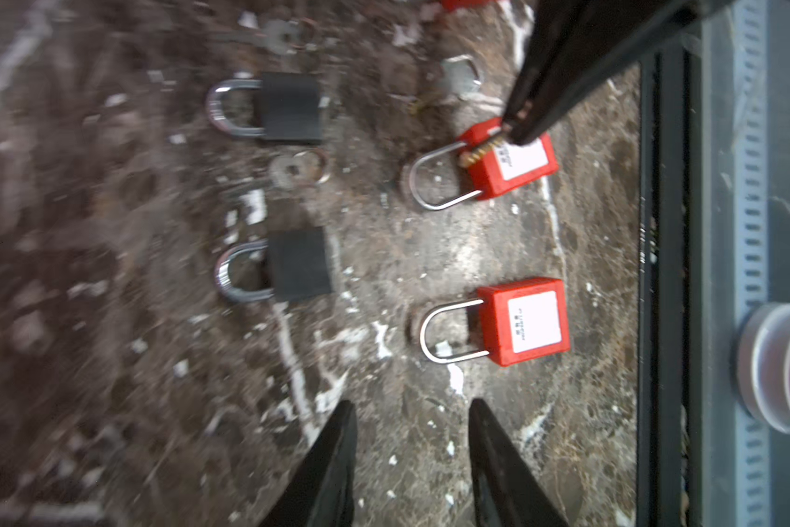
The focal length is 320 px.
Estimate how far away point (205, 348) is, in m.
0.150
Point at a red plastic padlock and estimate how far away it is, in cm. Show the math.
Pixel: (524, 318)
Edges: (418, 340), (566, 314)
Apparent span = sqrt((566 - 418)^2 + (340 - 314)^2) = 150 px
Actual span: about 8.5 cm
Distance = focal length * actual span / apparent span = 320 * 8.5 / 150 = 18.1 cm
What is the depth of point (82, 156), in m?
0.140
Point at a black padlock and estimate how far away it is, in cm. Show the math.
Pixel: (289, 91)
Edges: (205, 104), (319, 109)
Apparent span = sqrt((319 - 205)^2 + (109 - 104)^2) = 114 px
Actual span: about 5.4 cm
Distance = focal length * actual span / apparent span = 320 * 5.4 / 114 = 15.2 cm
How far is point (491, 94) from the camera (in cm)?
19.5
